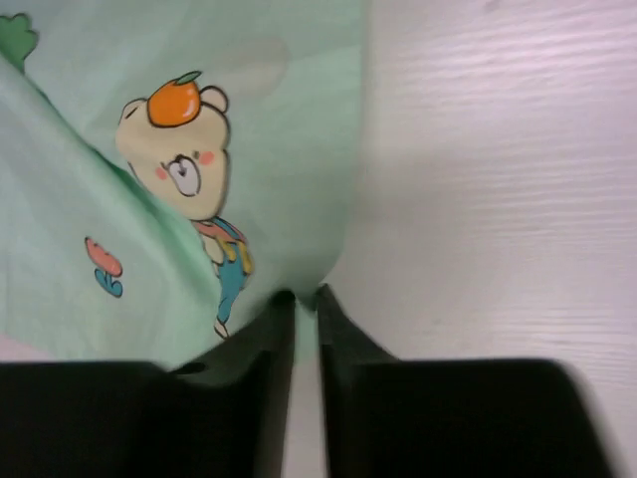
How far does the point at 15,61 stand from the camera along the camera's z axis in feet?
0.710

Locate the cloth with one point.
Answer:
[200, 149]

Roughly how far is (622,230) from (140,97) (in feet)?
0.762

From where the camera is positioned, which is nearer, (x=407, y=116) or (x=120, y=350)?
(x=407, y=116)

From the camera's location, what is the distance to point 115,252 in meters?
0.235

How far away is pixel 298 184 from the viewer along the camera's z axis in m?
0.194

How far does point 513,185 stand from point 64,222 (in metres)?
0.255

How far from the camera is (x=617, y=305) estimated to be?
0.173m

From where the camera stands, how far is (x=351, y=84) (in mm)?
179

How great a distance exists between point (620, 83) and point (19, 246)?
0.341 m

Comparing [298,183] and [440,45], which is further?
[298,183]

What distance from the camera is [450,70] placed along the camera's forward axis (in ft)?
0.546

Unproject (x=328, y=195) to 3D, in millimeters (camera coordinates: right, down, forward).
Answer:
(4, -23, 196)

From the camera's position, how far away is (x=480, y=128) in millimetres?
169

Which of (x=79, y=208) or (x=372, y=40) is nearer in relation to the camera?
(x=372, y=40)

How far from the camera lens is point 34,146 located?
230mm

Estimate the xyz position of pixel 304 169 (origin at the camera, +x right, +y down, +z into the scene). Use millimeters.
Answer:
(-8, -35, 192)

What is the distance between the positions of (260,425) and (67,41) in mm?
232
